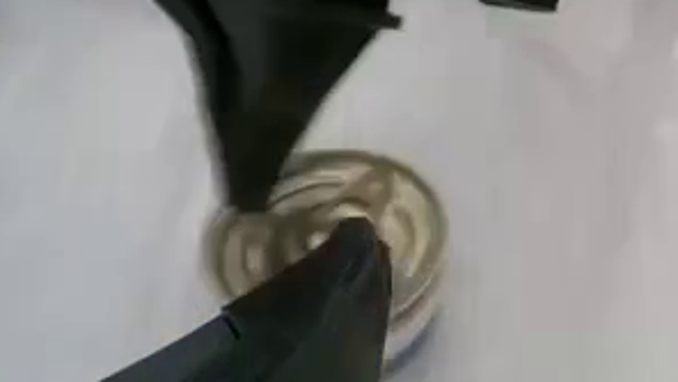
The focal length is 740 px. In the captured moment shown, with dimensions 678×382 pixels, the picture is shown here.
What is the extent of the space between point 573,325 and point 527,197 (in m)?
0.070

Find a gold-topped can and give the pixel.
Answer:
(328, 218)

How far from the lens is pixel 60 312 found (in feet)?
1.049

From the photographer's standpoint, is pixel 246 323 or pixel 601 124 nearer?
pixel 246 323

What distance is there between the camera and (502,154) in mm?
357

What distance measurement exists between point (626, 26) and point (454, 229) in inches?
7.67

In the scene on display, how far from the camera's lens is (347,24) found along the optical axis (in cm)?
22.5

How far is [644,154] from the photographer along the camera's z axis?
348 mm

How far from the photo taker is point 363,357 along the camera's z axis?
0.303ft

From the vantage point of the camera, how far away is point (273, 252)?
27.2 cm

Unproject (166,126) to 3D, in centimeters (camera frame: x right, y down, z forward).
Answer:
(-8.3, -3.3, 39.2)

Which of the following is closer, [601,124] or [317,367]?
[317,367]

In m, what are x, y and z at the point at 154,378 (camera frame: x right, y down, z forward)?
(-0.015, 0.015, 0.068)

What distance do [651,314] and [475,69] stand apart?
174mm

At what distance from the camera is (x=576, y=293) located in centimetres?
29.7

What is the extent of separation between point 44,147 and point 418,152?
17.8 cm

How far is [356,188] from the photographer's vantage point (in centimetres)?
28.2

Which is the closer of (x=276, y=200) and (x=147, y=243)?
(x=276, y=200)
